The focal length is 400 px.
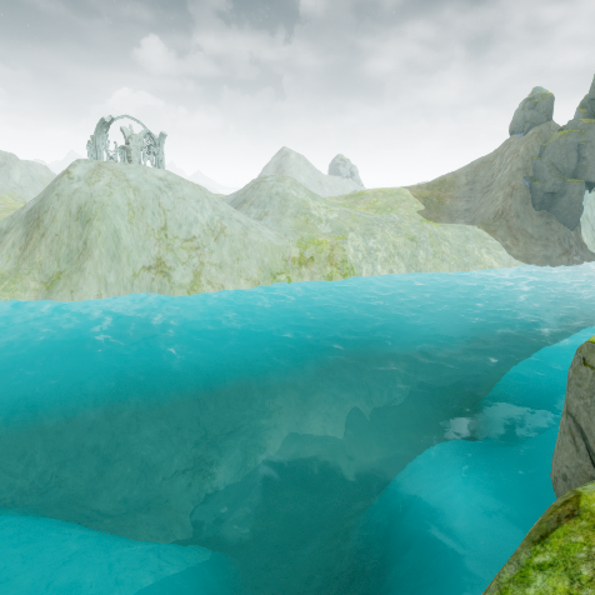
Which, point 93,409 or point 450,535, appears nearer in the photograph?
point 450,535

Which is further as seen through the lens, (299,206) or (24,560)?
(299,206)

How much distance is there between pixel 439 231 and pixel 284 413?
24311 mm

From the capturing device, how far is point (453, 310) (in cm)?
3175

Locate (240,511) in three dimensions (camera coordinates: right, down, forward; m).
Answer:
(-2.56, 9.84, 19.04)

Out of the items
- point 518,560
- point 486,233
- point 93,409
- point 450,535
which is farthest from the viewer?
point 486,233

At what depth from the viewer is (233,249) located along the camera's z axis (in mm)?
30551

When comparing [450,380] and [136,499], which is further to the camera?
[450,380]

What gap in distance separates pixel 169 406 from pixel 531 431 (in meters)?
17.9

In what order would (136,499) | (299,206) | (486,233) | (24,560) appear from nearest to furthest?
(24,560), (136,499), (299,206), (486,233)

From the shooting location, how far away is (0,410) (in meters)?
20.8

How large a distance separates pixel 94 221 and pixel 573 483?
2836 centimetres

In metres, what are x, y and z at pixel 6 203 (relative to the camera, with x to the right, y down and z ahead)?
(-39.93, -13.17, 57.49)

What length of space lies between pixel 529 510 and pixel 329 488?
11.7m

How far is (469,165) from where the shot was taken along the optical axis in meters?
51.9

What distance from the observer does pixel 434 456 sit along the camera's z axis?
1484 centimetres

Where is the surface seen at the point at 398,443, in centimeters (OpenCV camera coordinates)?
(639, 911, 2515)

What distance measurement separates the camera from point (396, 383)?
28044 mm

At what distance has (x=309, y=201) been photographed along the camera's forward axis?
38.2 metres

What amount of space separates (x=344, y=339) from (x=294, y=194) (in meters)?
16.5

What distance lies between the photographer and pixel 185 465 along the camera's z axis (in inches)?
828

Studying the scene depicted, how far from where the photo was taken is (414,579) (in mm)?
10910

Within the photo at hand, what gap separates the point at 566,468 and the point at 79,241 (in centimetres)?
2854
